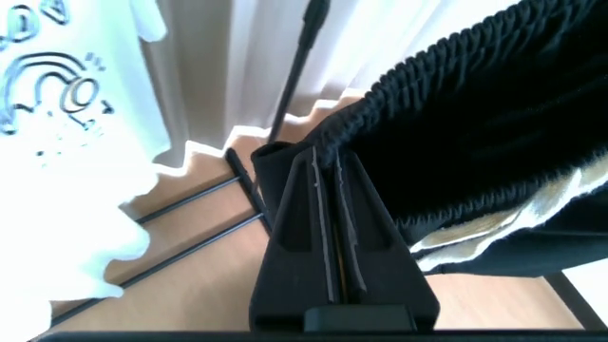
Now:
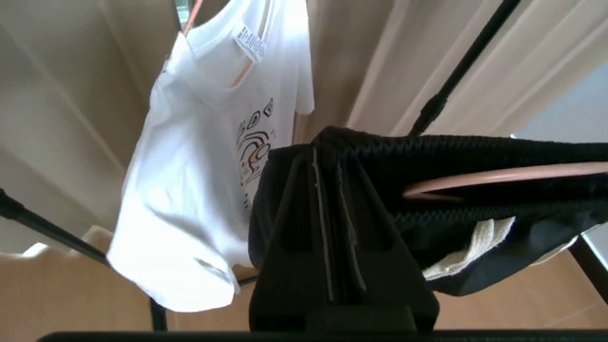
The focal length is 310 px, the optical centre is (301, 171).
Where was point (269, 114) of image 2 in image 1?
[63, 21]
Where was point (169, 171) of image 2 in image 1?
out of view
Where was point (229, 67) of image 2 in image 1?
out of view
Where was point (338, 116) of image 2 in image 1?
[215, 54]
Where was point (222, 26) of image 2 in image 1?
out of view
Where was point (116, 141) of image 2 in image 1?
out of view
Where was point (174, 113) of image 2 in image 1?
out of view
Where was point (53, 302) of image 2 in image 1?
out of view
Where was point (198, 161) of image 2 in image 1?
out of view
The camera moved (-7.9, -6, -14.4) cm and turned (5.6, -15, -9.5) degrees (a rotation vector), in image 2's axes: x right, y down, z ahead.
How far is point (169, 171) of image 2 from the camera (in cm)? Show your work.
Match in image 1: out of view, so can't triangulate
Depth ≈ 27.1 cm
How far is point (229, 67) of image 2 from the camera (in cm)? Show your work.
Match in image 1: out of view, so can't triangulate
Depth ≈ 33.0 cm
